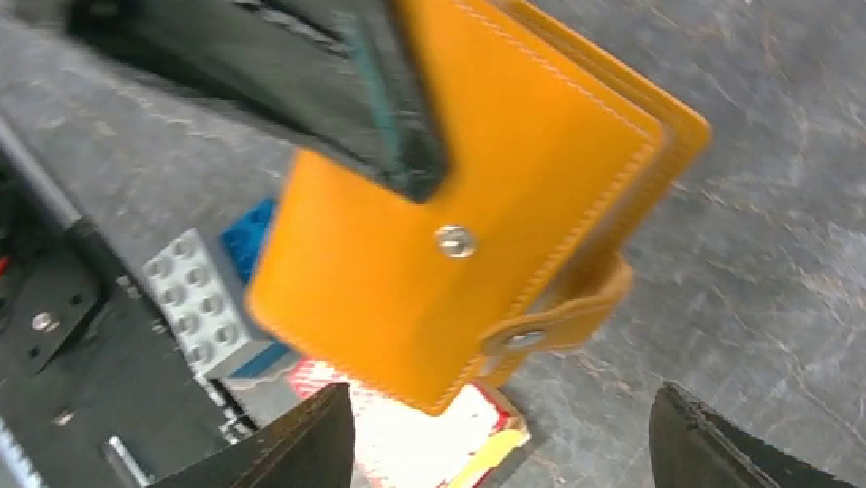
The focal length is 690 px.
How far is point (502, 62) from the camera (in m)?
0.142
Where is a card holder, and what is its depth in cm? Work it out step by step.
Location: (410, 292)
Endpoints: (367, 380), (557, 24)
Size in pixels = √((557 - 367)² + (380 - 24)²) = 404 px
Real size ≈ 10.3 cm
Depth = focal length · real size / size in pixels = 690 · 10.3 / 404 = 17.6 cm
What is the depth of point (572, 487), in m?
0.296
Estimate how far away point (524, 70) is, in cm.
14.3
